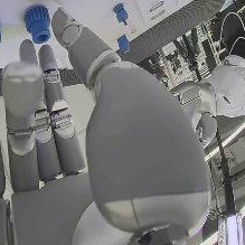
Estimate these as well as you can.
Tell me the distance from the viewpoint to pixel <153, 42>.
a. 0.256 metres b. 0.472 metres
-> b. 0.472 metres
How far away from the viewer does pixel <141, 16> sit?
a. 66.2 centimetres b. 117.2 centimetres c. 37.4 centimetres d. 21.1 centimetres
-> d. 21.1 centimetres
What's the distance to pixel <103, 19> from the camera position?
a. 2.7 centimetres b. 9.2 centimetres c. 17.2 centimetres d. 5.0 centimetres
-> c. 17.2 centimetres
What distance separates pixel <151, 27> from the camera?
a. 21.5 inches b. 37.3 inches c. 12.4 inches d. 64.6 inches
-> c. 12.4 inches
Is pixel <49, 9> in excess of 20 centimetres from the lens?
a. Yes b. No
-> b. No
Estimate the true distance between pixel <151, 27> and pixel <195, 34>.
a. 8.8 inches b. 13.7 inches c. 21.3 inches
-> c. 21.3 inches
